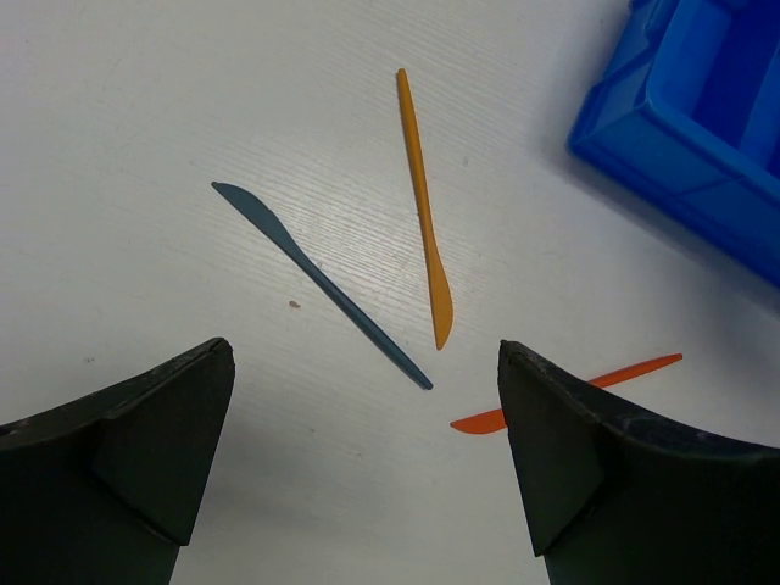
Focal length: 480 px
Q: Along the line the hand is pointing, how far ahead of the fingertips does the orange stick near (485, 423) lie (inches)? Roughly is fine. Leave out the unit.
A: 2
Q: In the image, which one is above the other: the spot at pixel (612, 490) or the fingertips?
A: The fingertips
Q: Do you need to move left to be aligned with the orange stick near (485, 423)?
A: No
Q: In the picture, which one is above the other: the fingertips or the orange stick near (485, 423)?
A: The fingertips
